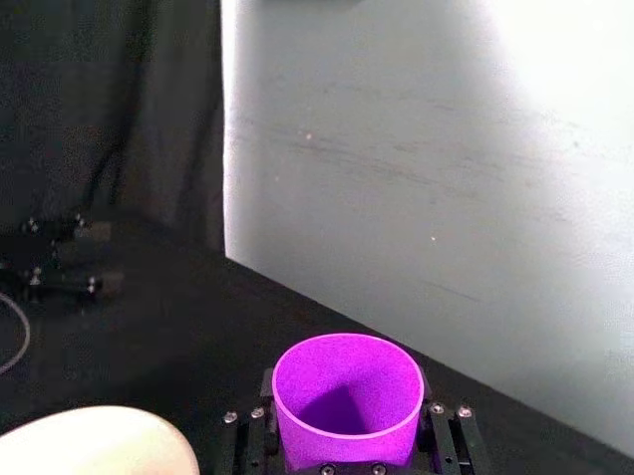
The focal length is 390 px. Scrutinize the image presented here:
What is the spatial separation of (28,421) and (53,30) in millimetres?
678

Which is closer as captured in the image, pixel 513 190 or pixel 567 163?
pixel 567 163

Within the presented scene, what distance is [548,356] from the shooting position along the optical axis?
0.668 metres

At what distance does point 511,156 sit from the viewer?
2.058 feet

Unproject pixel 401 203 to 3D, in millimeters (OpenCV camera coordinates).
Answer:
(163, -66, 763)

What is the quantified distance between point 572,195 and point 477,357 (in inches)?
13.46

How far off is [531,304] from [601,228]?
0.536 feet

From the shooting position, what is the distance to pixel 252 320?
19.70 inches

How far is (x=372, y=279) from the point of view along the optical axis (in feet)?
2.780

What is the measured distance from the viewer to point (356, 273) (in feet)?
2.852

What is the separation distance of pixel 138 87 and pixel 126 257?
0.411 meters

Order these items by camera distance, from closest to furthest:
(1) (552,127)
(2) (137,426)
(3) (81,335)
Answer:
1. (2) (137,426)
2. (3) (81,335)
3. (1) (552,127)

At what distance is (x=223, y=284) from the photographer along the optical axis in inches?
22.71

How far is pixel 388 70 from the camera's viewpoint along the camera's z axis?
72.1 centimetres

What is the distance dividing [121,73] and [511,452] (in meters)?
0.888

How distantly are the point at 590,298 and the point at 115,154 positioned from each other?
93.2cm

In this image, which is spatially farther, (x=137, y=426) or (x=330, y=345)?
(x=137, y=426)

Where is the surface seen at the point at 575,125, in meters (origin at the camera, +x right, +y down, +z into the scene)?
(0.377, -0.163, 0.568)

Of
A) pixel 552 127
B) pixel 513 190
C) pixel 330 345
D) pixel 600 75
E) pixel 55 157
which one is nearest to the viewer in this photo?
pixel 330 345

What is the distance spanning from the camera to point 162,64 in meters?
0.841

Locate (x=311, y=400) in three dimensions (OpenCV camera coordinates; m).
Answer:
(-0.002, 0.068, 0.162)

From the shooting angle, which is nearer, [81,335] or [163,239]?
[81,335]

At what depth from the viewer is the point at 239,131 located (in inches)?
39.03
